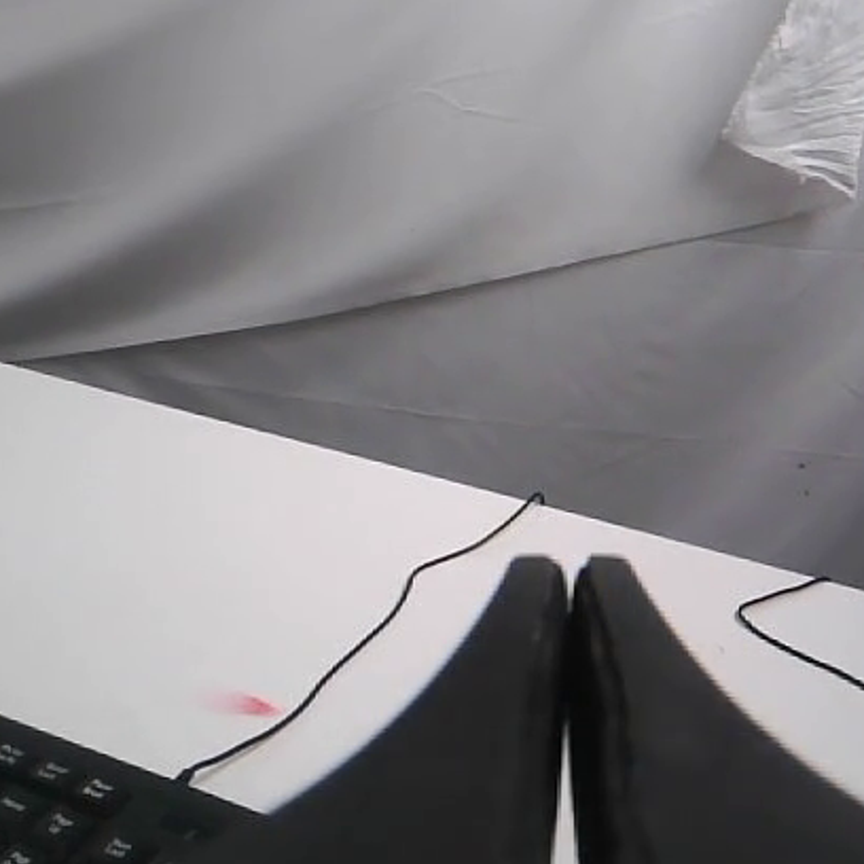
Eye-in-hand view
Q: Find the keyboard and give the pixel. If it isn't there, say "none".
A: x=7, y=816
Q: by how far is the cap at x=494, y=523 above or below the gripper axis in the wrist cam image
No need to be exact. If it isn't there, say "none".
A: none
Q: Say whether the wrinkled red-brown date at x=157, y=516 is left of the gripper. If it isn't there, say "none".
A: none
